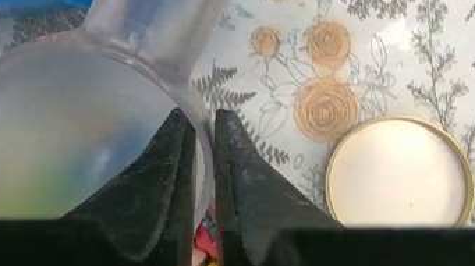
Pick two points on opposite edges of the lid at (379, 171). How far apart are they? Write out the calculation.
Actual size ~ 8.5 cm
Endpoints: (326, 171), (471, 171)
Apparent size = 471 - 326 = 145 px
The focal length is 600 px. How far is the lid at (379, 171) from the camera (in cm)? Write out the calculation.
Depth = focal length * actual size / apparent size = 600 * 8.5 / 145 = 35.2 cm
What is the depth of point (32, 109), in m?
0.133
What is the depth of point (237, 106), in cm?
38.3
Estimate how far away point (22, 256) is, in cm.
3.3
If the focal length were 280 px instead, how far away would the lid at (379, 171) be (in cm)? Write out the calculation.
Depth = focal length * actual size / apparent size = 280 * 8.5 / 145 = 16.4 cm
